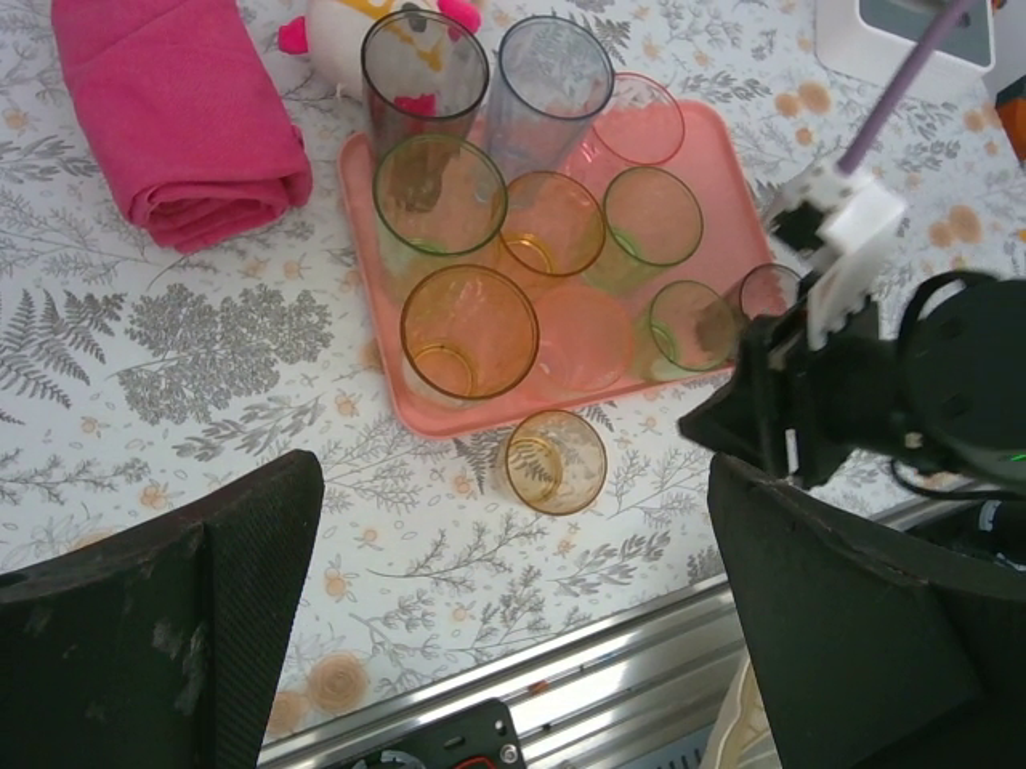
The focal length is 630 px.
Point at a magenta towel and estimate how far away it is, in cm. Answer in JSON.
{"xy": [189, 132], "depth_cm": 42.4}
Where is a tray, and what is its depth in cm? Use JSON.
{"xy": [735, 247], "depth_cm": 60.0}
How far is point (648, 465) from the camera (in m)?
0.533
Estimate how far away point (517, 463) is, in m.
0.505
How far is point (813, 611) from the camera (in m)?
0.097
